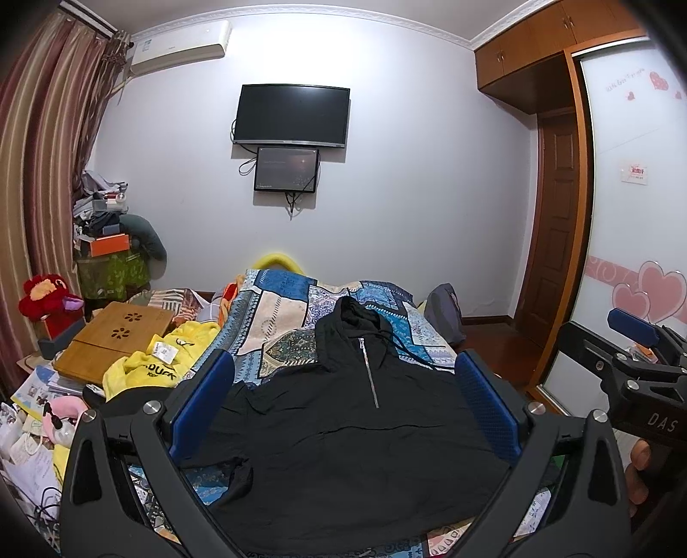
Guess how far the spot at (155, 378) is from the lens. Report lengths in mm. about 427 mm
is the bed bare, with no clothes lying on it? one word No
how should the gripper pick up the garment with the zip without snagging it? Pinch a fold of the fabric away from the zip and lift slowly.
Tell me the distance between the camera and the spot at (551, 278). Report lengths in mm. about 1605 mm
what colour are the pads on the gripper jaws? The gripper pads are blue.
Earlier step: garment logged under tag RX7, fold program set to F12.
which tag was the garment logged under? The garment was logged under tag RX7.
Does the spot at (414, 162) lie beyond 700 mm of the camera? yes
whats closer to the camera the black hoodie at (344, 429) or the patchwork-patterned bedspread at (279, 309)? the black hoodie
